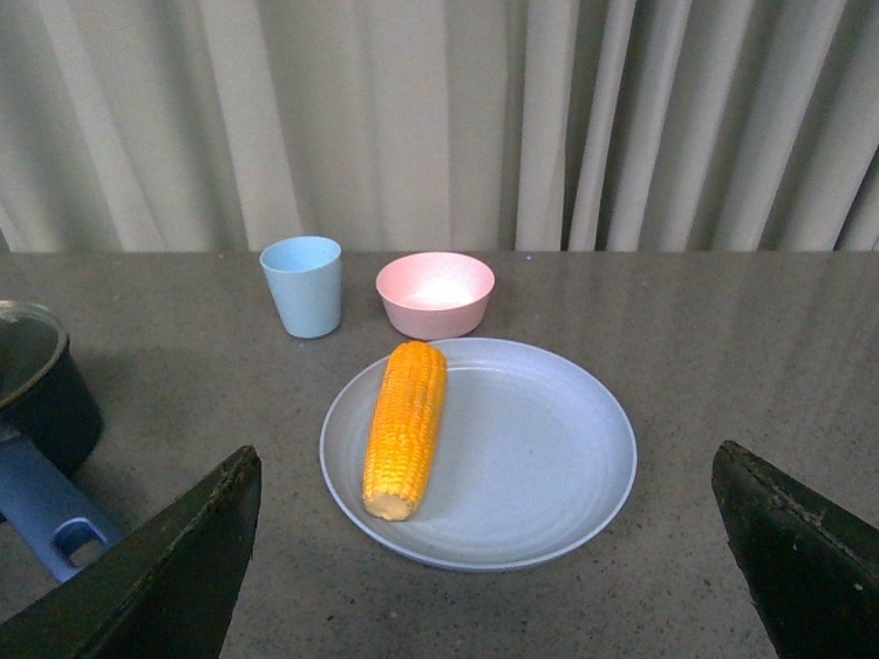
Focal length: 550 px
- How far ahead along the tool axis is the plate at x=550, y=467 from the TCP?
- 0.220 m or so.
- How much reach is still needed along the approach axis to get level with the corn at x=407, y=427?
- Approximately 0.218 m.
- Is the plate at x=550, y=467 positioned to the left or right of the gripper in this frame?
- right
- How should I move, left or right, to get my gripper in line with the corn at x=407, y=427?
- For the corn at x=407, y=427, it's left.
